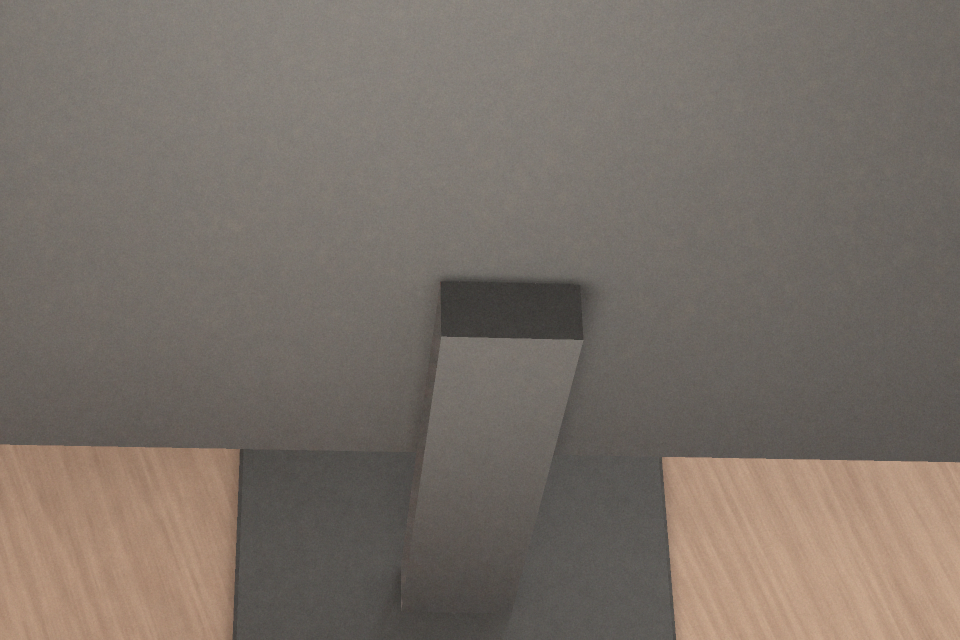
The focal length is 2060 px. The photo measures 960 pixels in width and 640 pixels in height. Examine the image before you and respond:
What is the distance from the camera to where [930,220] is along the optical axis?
0.776 meters

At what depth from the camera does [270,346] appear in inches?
33.25

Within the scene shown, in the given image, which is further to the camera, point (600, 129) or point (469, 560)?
point (469, 560)

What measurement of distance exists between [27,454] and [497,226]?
1.265 feet

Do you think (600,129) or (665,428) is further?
(665,428)

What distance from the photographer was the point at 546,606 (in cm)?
102.8

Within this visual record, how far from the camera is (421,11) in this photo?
2.175 ft

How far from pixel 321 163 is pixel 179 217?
64mm

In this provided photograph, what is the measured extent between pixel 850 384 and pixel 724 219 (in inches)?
5.79

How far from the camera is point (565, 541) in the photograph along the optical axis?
1.047 m

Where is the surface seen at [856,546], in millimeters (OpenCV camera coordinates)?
(196, 118, 1072)

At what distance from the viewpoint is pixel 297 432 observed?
0.910 metres

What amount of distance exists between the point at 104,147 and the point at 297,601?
0.359 meters

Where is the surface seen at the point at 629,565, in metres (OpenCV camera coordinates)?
(0.076, 0.125, 1.044)

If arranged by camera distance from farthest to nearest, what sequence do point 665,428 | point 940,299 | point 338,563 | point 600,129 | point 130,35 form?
point 338,563 > point 665,428 > point 940,299 > point 600,129 > point 130,35

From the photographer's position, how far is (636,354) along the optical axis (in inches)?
33.78

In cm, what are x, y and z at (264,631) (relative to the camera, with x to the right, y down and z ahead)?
(-10.6, 15.3, 100.8)

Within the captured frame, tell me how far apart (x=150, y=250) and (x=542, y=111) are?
6.63 inches

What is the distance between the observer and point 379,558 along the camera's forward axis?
103.3 centimetres

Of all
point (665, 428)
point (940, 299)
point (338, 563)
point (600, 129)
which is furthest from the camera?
point (338, 563)

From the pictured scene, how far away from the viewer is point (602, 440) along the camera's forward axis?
92.4 cm

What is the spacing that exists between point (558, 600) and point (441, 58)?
0.417 m
